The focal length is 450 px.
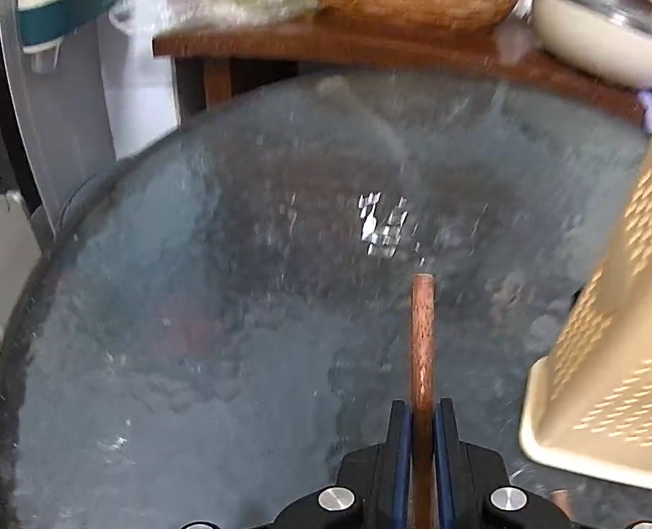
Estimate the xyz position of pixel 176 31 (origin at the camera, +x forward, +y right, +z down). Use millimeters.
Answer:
(633, -260, -373)

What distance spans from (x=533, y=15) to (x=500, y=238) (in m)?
0.553

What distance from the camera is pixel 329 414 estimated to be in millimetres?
209

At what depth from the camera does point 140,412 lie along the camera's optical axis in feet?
0.684

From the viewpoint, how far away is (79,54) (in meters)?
0.658

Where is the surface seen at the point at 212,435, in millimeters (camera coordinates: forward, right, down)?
(201, -58, 80)

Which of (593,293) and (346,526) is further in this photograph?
(593,293)

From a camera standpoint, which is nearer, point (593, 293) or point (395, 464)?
point (395, 464)

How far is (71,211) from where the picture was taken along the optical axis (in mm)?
726

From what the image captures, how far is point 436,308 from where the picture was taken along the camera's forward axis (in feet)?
0.837

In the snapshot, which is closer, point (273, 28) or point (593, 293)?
point (593, 293)

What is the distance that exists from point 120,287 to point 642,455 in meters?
0.305

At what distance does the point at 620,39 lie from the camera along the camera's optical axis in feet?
1.631

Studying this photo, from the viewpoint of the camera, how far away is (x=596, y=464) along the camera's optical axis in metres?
0.171

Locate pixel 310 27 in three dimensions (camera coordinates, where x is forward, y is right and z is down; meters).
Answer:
(0.632, -0.040, -0.367)

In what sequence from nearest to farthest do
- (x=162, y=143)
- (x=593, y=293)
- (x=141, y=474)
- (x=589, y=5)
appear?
(x=593, y=293) → (x=141, y=474) → (x=162, y=143) → (x=589, y=5)

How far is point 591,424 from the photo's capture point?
0.153 metres

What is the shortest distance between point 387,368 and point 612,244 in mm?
128

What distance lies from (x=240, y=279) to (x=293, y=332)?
52 mm

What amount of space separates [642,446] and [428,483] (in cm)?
11.7

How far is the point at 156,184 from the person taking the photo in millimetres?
342

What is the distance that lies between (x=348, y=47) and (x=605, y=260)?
553mm

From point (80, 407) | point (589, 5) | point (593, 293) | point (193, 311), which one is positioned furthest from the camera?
point (589, 5)
